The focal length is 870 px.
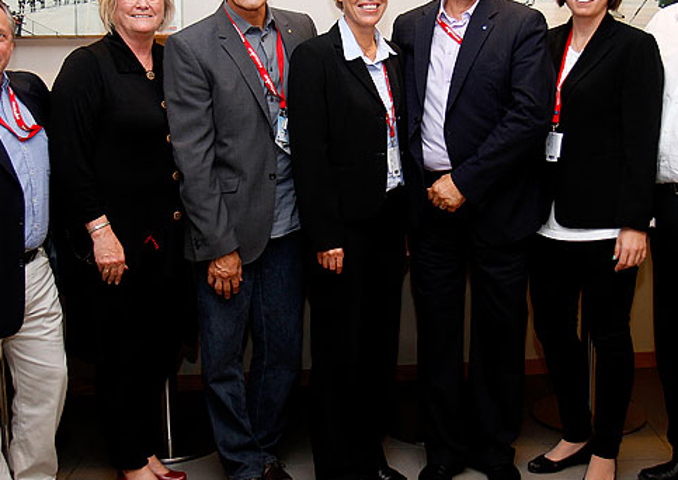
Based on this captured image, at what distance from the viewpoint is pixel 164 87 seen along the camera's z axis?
2.73 metres

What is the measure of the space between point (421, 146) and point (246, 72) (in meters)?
0.63

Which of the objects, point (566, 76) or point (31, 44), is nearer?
point (566, 76)

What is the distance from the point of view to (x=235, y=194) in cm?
276

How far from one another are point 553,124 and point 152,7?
4.44 feet

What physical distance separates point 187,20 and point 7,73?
103 cm

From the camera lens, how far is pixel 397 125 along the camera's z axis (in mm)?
2826

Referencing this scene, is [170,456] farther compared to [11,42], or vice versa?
[170,456]

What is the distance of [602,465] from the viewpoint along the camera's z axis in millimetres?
2939

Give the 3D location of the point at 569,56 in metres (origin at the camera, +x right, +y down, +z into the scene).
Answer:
(0.77, -0.61, 2.86)

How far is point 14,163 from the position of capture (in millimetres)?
2631

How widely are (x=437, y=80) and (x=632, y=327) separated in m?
2.04

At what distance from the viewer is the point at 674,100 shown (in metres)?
2.74

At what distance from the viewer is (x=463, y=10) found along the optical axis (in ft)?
9.40

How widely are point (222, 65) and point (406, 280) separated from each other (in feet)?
5.94

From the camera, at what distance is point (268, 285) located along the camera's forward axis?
9.67ft

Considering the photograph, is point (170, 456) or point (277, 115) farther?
point (170, 456)

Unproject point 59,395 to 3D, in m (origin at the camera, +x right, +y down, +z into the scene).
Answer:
(-0.91, 0.50, 2.84)

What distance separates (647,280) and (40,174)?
290cm

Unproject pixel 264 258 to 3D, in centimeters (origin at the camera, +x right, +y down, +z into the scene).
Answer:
(-25, 6, 292)

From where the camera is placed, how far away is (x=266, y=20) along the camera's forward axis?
9.37ft
